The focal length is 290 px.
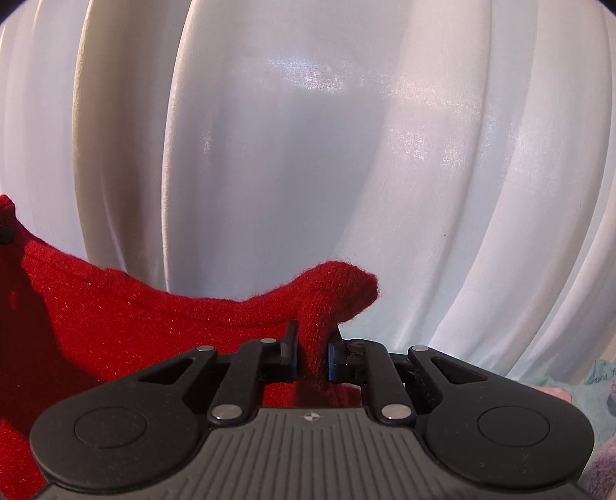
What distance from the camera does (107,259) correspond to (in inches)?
13.19

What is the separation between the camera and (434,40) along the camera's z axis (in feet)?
0.612

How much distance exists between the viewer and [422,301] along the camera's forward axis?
12.10 inches

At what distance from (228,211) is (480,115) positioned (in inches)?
10.58

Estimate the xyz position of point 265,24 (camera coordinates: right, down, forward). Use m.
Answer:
(-0.043, -0.214, 0.195)

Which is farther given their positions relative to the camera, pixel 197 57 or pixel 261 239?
pixel 261 239

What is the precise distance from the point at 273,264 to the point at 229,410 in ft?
0.863

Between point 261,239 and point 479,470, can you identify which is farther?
point 261,239

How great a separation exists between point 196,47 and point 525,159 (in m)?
0.335

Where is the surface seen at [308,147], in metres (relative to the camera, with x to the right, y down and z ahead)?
(-0.004, -0.103, 0.252)

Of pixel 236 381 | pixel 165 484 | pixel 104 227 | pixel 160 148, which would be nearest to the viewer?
pixel 165 484

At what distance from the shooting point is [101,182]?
27.7 centimetres

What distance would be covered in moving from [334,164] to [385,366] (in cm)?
21.7

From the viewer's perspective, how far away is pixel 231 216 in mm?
289

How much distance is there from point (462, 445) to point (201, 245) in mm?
311

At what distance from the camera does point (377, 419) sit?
0.178ft

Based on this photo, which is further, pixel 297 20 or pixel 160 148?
pixel 160 148

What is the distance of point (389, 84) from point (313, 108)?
2.88 inches

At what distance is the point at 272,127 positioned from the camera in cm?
24.4

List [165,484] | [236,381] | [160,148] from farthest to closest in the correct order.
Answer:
[160,148]
[236,381]
[165,484]

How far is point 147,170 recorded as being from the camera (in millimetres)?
284

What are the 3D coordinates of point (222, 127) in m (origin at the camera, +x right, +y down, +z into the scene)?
(-0.085, -0.126, 0.243)

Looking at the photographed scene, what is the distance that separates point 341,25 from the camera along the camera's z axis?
0.193 m
